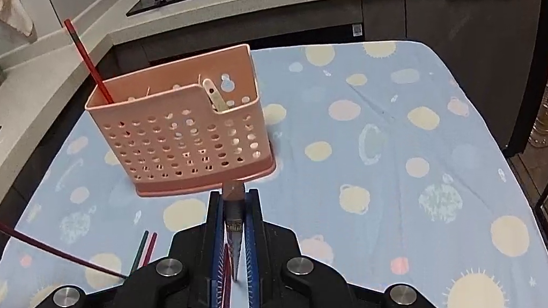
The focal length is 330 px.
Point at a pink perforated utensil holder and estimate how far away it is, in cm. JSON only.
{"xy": [175, 145], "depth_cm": 36.2}
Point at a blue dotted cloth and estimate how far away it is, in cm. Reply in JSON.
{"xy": [392, 182], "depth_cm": 33.6}
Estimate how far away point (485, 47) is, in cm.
76.8
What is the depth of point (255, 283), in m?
0.071
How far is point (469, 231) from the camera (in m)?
0.260
